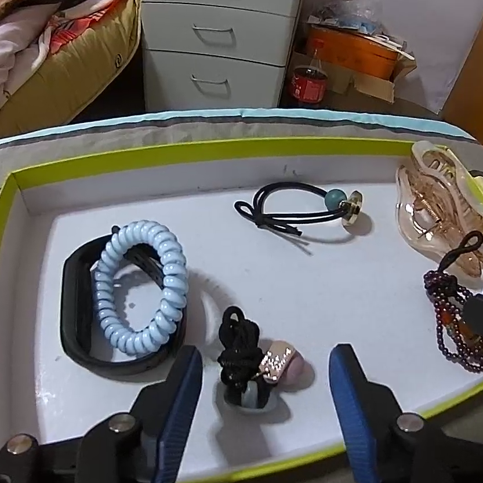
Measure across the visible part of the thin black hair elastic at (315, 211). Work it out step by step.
True size ≈ 5.8 cm
Opposite edges: (253, 201), (354, 218)
Apparent size = sqrt((354 - 253)^2 + (218 - 201)^2) = 102 px
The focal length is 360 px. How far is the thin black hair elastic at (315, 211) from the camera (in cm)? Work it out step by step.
Distance = focal length * true size / apparent size = 360 * 5.8 / 102 = 20.5 cm
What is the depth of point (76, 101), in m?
0.637
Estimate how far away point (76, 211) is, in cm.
17.9
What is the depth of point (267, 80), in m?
0.841
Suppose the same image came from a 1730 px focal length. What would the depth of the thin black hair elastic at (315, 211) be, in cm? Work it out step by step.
Distance = focal length * true size / apparent size = 1730 * 5.8 / 102 = 98.4 cm
